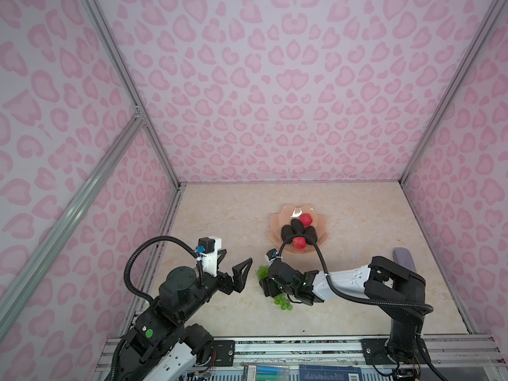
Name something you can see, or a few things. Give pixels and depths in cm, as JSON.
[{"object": "diagonal aluminium frame bar", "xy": [136, 117], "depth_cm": 92.1}]
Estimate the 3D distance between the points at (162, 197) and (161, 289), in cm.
79.6
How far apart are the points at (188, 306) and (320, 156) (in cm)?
87.6
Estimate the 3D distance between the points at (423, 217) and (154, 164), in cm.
127.6
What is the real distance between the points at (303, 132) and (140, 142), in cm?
68.7
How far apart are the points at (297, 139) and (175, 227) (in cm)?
68.3
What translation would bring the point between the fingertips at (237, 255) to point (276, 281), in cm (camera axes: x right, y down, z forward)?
10.7, 8.5, 3.6
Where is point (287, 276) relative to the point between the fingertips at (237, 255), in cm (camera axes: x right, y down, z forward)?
13.8, 6.3, 1.3
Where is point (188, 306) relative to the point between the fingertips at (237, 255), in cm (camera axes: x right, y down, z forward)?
-8.1, 7.5, -15.3
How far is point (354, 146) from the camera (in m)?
1.11
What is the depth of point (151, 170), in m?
1.06
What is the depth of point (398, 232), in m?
1.04
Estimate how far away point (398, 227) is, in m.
1.06
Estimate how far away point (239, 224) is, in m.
1.07
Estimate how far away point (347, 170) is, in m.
1.21
